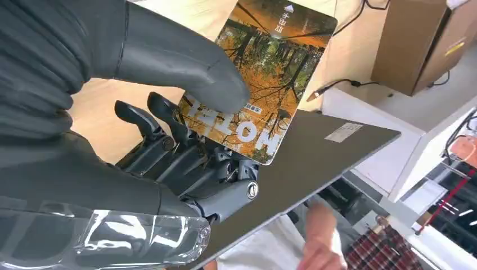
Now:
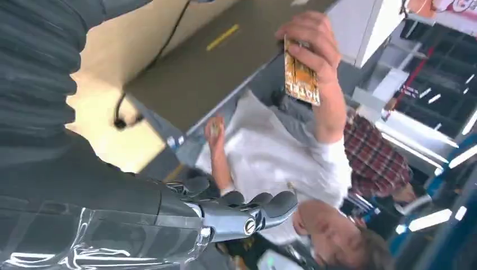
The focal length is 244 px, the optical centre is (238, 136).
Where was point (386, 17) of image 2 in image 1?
[426, 161]
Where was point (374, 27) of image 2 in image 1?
[413, 171]
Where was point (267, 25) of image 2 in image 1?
[296, 160]
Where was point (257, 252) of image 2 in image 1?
out of view
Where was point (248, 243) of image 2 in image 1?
out of view
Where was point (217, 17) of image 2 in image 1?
hidden
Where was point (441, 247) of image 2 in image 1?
out of view
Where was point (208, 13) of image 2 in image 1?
hidden
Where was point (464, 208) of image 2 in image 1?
out of view
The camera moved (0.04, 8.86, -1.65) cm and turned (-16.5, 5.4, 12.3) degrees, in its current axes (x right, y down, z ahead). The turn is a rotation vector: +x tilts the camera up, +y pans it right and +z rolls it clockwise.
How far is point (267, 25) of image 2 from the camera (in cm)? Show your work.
Match in image 1: (296, 160)
Lens distortion: small
Without the rotation = (296, 160) rotated by (16.5, -5.4, -12.3) degrees = (269, 79)
Disparity in y = 79 - 25 = 54 px
Pixels from centre = 79 - 136 = -57 px
Depth = (focal length * move down - pixels from centre * move ahead) / disparity = (244 * 8.86 - (-57) * (-1.65)) / 54 = (2161.84 - 94.05) / 54 = 2067.79 / 54 = 38.3 cm
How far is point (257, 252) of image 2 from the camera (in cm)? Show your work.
Match in image 1: out of view, so can't triangulate
Depth: about 194.0 cm
